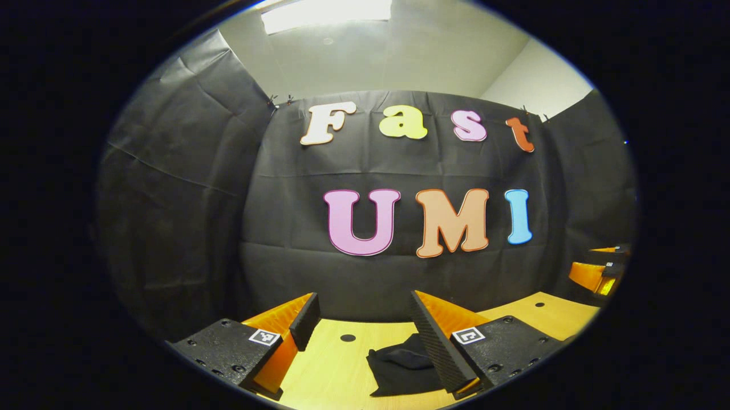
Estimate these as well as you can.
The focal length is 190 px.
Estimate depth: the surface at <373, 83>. 171.5 cm
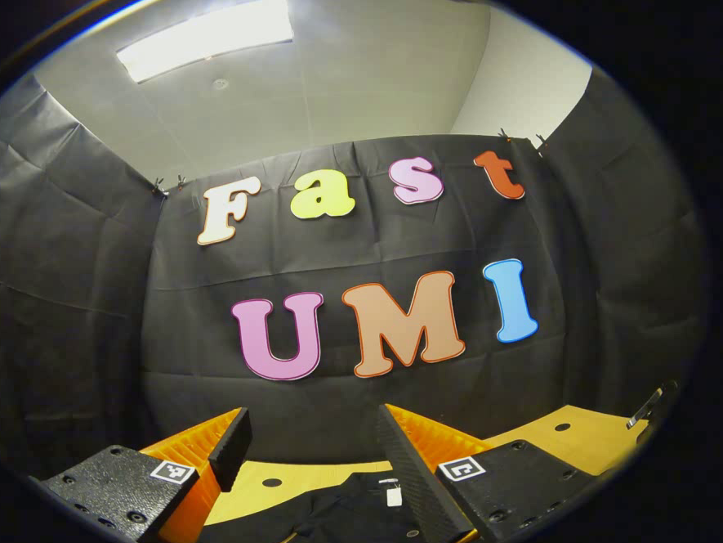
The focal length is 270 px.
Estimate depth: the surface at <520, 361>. 64.0 cm
